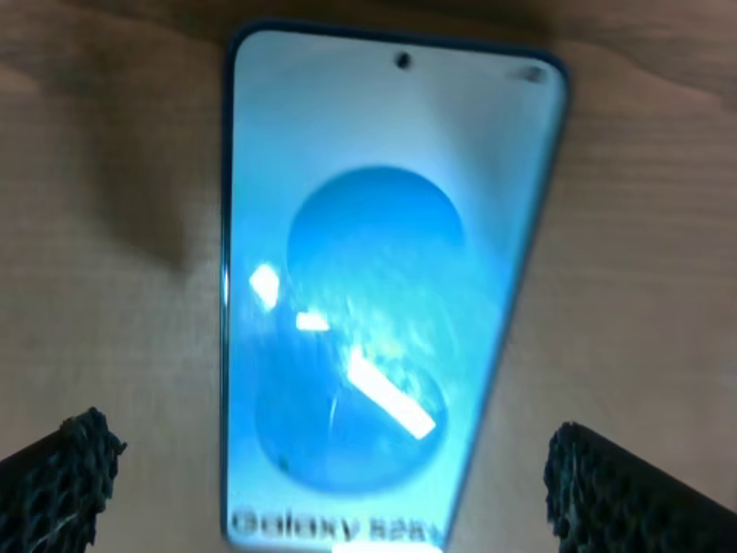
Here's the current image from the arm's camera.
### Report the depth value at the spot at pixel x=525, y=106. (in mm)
113

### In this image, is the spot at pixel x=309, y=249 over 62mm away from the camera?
Yep.

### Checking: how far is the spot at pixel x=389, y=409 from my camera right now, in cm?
14.4

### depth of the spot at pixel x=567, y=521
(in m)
0.099

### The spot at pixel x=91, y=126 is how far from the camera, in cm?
11.5

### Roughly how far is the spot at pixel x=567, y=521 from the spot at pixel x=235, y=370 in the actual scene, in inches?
3.4

